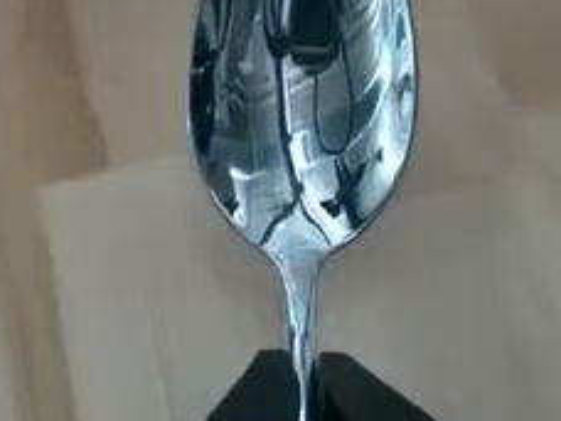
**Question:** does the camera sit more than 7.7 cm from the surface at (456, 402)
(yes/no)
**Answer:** yes

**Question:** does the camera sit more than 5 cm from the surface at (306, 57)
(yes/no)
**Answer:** yes

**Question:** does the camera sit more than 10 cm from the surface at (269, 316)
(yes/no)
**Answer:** yes

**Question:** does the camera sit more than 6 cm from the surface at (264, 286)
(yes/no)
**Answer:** yes

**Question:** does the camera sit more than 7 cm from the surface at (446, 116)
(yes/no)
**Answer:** yes

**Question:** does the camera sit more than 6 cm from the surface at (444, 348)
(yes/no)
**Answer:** yes

